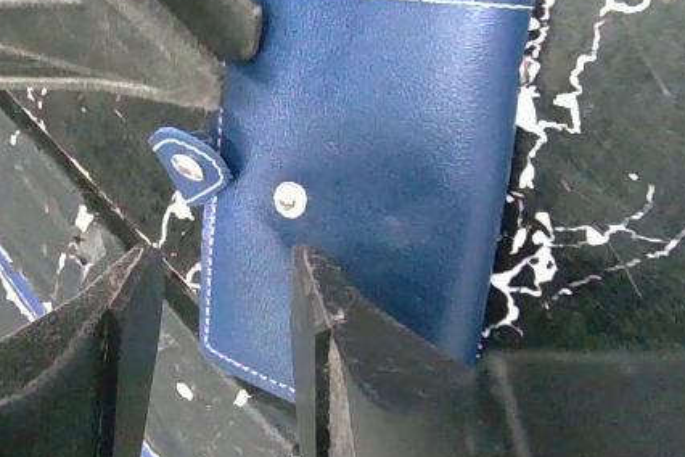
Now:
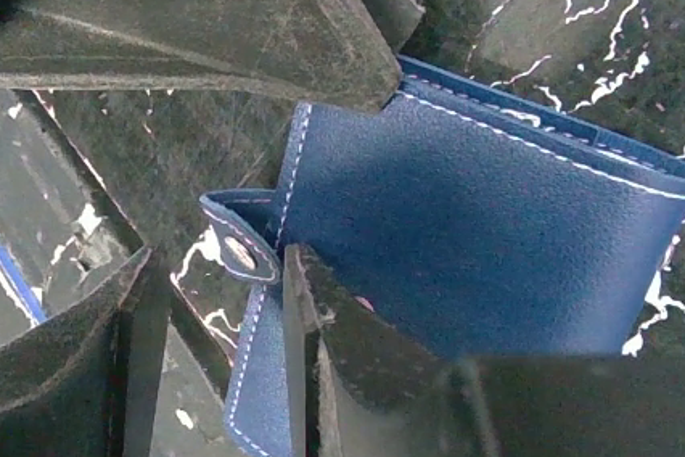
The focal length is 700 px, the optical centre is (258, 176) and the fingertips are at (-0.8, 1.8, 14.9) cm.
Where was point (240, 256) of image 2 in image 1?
[190, 171]
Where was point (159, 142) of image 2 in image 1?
[129, 122]
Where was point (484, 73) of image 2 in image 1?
out of view
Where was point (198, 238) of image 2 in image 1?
[171, 201]
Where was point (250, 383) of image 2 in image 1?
[215, 296]
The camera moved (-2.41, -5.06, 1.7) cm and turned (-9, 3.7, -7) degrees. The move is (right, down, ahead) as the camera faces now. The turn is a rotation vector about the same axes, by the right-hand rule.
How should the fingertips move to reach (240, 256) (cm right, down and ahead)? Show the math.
Same point in image 1: (190, 171)
Lens distortion: small
Without the rotation = (190, 171) rotated by (9, -3.7, 7) degrees = (151, 48)
Disparity in y = 48 - 256 = -208 px
Pixels from centre = 48 - 176 = -128 px
Depth = (focal length * move down - pixels from centre * move ahead) / disparity = (700 * (-5.06) - (-128) * 1.7) / (-208) = (-3542 - (-217.6)) / (-208) = -3324.4 / (-208) = 16.0 cm
Right of the camera = (x - centre x) * depth / focal length = (240 - 258) * 16.0 / 700 = -0.4 cm
Down from the camera = (y - centre y) * depth / focal length = (256 - 176) * 16.0 / 700 = 1.8 cm
From the fingertips = (right, down, depth) - fingertips = (-0.4, 1.8, 16.0) - (-0.8, 1.8, 14.9) = (0.4, 0.0, 1.1) cm
If I closed now, would that point be between the fingertips? maybe
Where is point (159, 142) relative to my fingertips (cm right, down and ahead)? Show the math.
Same point in image 1: (129, 122)
Lens distortion: small
Without the rotation = (129, 122) rotated by (9, -3.7, 7) degrees = (92, -11)
Disparity in y = -11 - 142 = -153 px
Pixels from centre = -11 - 176 = -187 px
Depth = (focal length * move down - pixels from centre * move ahead) / disparity = (700 * (-5.06) - (-187) * 1.7) / (-153) = (-3542 - (-317.9)) / (-153) = -3224.1 / (-153) = 21.1 cm
Right of the camera = (x - centre x) * depth / focal length = (159 - 258) * 21.1 / 700 = -3.0 cm
Down from the camera = (y - centre y) * depth / focal length = (142 - 176) * 21.1 / 700 = -1.0 cm
From the fingertips = (right, down, depth) - fingertips = (-3.0, -1.0, 21.1) - (-0.8, 1.8, 14.9) = (-2.2, -2.8, 6.2) cm
If I closed now, would that point be between the fingertips? no
